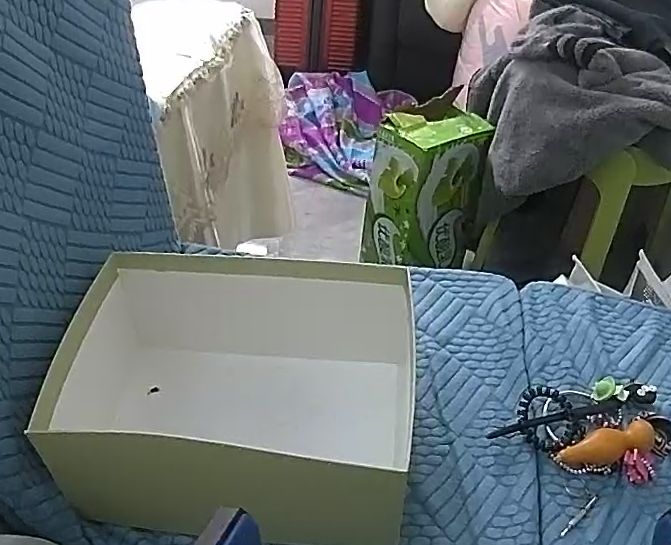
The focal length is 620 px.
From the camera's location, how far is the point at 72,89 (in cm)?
42.7

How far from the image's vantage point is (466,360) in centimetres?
53.3

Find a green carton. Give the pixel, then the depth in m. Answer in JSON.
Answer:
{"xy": [427, 186], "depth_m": 1.017}

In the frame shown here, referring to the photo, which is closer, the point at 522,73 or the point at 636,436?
the point at 636,436

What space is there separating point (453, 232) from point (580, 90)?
400mm

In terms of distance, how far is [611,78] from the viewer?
0.814 m

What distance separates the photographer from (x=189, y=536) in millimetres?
404

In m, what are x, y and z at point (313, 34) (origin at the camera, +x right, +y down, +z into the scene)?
(-0.087, -0.703, 1.739)

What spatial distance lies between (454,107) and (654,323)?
0.652m

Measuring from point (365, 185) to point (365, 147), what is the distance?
0.449ft

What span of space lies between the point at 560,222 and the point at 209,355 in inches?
31.13

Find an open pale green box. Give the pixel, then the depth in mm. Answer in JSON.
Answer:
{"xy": [236, 392], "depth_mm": 504}

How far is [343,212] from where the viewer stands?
4.663ft

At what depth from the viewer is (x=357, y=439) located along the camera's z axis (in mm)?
468

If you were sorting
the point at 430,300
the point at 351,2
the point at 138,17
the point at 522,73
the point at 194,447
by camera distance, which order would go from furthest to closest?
the point at 351,2 > the point at 522,73 > the point at 138,17 > the point at 430,300 > the point at 194,447

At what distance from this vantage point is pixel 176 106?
686 mm

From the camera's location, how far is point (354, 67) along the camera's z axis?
5.821 ft

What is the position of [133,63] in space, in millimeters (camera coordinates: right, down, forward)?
(-182, -184, 502)

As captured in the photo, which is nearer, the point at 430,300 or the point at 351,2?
the point at 430,300
